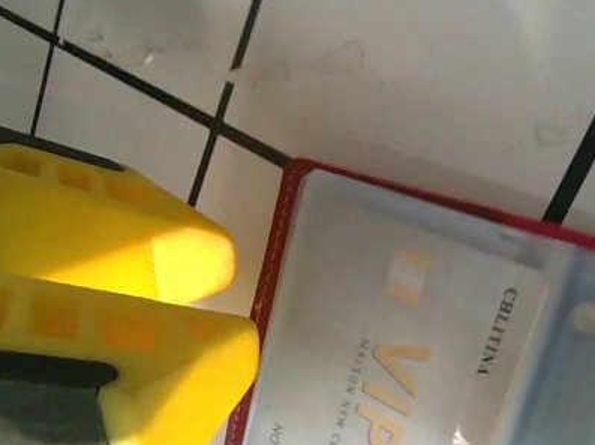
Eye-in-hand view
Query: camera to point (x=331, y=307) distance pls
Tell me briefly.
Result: Point (x=331, y=307) is at a depth of 13.5 centimetres.
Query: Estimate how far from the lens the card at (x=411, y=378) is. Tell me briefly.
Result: The camera sees the card at (x=411, y=378) at a depth of 12.0 centimetres.
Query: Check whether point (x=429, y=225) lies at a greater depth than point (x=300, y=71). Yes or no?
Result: No
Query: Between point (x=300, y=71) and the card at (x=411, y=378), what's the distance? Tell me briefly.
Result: Measured point to point, point (x=300, y=71) and the card at (x=411, y=378) are 8.5 centimetres apart.
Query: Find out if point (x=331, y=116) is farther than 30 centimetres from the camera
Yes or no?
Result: No
